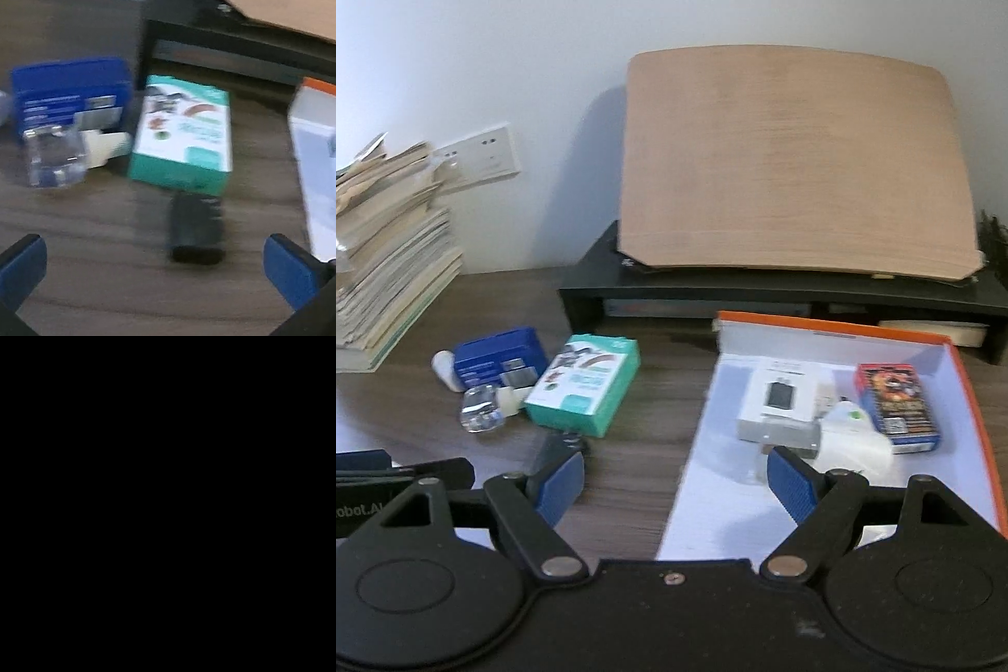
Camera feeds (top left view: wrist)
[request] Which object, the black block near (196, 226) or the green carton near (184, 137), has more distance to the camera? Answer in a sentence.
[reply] The farther one is the green carton.
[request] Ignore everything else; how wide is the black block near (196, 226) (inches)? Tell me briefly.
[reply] Around 1.5 in, I'd say.
